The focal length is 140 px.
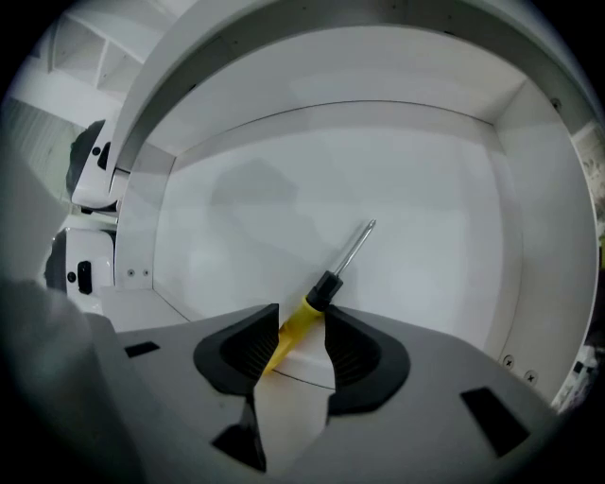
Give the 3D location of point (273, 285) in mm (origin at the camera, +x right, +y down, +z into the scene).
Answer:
(-27, 41, 121)

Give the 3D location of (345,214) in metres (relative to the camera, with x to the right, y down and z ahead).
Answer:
(0.031, -0.019, 0.105)

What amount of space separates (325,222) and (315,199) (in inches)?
0.81

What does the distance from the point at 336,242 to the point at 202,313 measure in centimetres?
18.6

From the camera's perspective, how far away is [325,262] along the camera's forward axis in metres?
0.108

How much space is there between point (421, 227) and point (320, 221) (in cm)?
7.6

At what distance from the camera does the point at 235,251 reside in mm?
134

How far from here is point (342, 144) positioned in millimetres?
108

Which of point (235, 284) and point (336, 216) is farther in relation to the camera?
point (235, 284)

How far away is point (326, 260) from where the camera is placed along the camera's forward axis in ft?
0.354

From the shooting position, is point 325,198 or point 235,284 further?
point 235,284

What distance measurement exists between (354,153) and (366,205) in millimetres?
46

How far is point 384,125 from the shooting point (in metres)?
0.098

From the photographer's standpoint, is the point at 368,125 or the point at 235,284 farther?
the point at 235,284

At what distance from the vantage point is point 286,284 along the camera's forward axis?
0.384 ft

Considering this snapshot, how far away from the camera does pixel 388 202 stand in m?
0.095

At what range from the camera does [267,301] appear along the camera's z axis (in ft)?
0.399

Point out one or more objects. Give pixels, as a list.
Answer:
- screwdriver [345,260]
